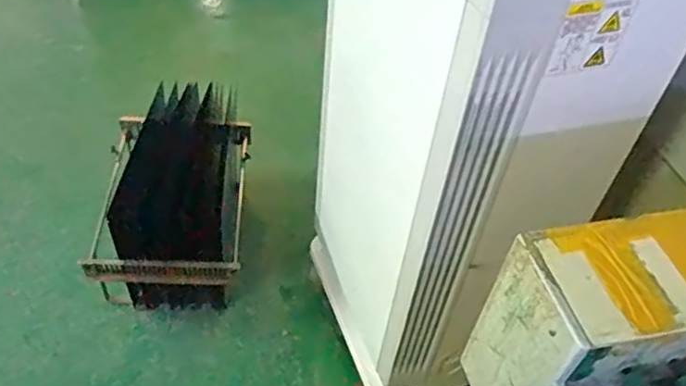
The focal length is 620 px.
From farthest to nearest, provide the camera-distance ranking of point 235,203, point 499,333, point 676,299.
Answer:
point 235,203, point 499,333, point 676,299

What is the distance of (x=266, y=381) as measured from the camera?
1662 millimetres

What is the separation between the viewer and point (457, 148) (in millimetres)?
975

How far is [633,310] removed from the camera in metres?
0.595

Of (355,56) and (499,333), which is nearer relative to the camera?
(499,333)

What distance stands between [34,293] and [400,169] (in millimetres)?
1187

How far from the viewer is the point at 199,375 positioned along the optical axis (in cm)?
167.0

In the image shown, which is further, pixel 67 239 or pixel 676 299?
pixel 67 239

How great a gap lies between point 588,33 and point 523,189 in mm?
301

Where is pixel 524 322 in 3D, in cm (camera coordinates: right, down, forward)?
(19.3, 14.0, 66.4)

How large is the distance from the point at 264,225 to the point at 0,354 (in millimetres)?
937

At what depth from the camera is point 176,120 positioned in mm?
1860

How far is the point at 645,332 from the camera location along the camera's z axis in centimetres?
58.0

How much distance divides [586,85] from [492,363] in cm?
44.8

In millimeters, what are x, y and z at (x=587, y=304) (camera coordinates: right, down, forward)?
(232, 107, 598)

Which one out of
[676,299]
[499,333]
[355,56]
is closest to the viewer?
[676,299]

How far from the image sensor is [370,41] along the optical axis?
1.685m

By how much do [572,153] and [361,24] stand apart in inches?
30.66

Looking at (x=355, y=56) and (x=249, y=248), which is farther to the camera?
(x=249, y=248)

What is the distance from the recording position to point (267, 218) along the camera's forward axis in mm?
2217

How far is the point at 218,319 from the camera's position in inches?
70.73

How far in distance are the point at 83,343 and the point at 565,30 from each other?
1.509 meters

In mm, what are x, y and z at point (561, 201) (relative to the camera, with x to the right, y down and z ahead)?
(399, 18, 1166)
